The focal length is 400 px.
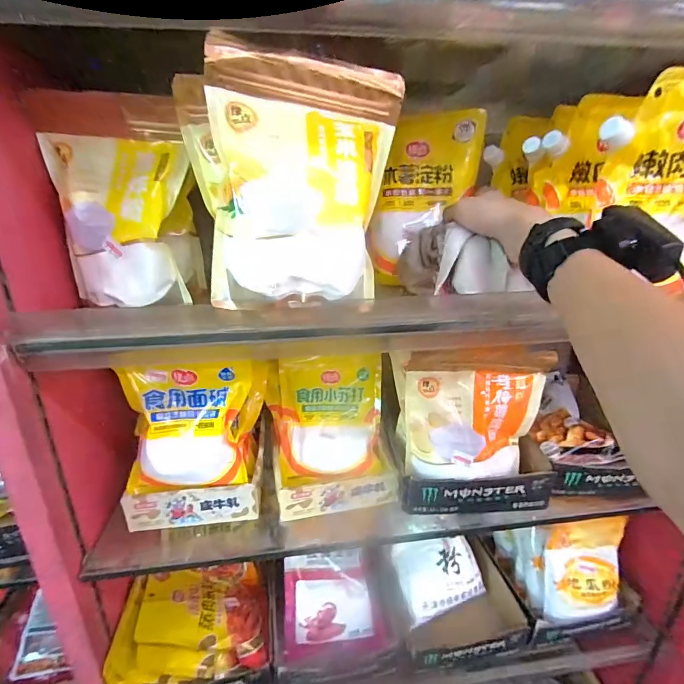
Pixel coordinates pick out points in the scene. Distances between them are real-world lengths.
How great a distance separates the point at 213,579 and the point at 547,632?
49.9 centimetres

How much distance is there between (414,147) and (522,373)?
0.979 feet

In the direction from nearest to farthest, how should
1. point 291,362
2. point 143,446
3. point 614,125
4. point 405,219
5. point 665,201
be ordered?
point 614,125 < point 665,201 < point 143,446 < point 405,219 < point 291,362

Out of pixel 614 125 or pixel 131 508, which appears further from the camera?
pixel 131 508

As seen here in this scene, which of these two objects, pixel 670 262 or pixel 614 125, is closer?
pixel 670 262

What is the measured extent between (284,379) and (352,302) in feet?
0.832

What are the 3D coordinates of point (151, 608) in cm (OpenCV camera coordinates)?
(-24.6, 34.5, 51.3)

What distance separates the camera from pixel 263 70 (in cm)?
30.0

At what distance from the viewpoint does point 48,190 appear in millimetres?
378

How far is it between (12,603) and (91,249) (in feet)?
1.841

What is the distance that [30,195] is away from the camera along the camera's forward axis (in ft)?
1.140

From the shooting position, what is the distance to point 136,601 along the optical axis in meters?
0.526

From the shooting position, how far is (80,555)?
15.99 inches

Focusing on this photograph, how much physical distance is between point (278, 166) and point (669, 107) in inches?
13.00

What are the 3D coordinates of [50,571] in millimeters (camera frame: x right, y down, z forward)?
(-277, 218, 378)

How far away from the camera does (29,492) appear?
1.139 feet

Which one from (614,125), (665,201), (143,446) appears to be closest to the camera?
(614,125)

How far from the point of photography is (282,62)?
30.1 cm

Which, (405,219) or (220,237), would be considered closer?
(220,237)

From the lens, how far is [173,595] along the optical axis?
54.0 centimetres

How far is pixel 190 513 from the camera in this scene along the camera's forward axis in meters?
0.454

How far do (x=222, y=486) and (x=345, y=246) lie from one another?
0.305 m

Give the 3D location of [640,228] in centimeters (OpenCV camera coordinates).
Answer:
(22.1, -8.4, 29.3)
